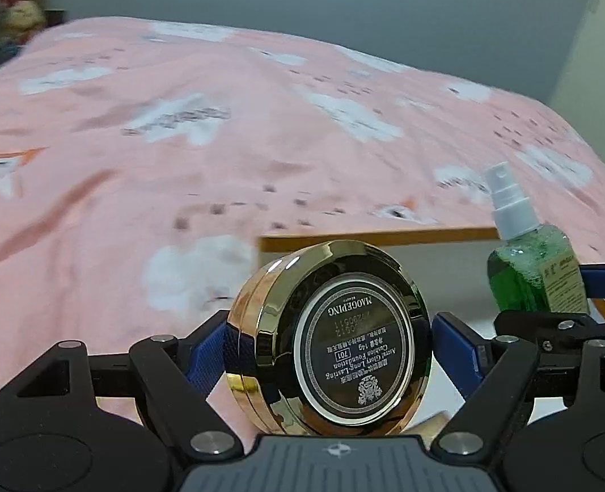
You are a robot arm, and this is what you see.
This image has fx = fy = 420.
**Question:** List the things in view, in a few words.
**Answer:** Gold compact, green spray bottle, pink patterned cloth, white box, gripper fingers

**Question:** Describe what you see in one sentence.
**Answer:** A black gripper with blue pads is holding a round, shiny gold and black cosmetic container, with a green spray bottle to the right and a pink patterned cloth behind.

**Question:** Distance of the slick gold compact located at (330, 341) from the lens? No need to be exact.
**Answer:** It's roughly 12cm from the lens.

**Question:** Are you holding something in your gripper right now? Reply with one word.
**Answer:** Yes

